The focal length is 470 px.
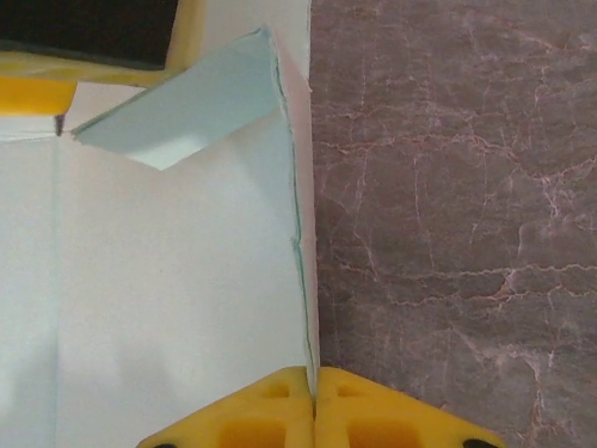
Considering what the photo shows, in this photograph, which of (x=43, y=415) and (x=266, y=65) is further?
(x=43, y=415)

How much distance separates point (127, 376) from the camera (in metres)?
0.138

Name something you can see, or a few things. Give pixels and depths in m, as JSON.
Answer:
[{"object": "paper box", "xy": [119, 290], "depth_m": 0.142}]

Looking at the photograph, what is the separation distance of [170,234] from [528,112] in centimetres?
16.2

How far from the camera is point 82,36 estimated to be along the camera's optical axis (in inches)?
3.00

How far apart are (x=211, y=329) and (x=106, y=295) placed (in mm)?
38

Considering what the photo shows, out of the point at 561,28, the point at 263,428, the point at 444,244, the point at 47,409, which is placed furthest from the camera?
the point at 561,28

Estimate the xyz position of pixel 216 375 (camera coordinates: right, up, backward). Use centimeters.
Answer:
(-2.2, -4.1, -12.9)

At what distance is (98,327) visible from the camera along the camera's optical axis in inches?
5.68

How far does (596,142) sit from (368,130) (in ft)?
0.318

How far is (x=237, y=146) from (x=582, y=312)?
13.7 cm

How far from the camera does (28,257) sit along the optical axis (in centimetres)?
16.0

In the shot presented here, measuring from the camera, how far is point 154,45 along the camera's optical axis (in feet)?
0.280

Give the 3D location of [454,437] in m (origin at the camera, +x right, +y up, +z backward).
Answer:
(0.022, -0.030, -0.064)

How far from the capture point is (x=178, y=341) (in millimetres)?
134

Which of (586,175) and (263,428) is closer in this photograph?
(263,428)

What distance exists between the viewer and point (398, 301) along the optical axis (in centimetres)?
17.9

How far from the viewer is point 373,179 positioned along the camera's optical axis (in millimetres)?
202
